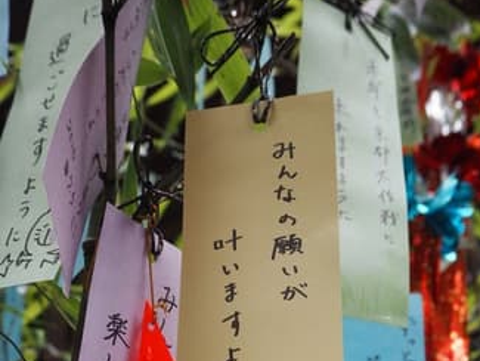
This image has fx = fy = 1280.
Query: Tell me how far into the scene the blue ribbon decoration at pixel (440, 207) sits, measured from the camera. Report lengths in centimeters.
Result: Estimated at 69.4 cm.
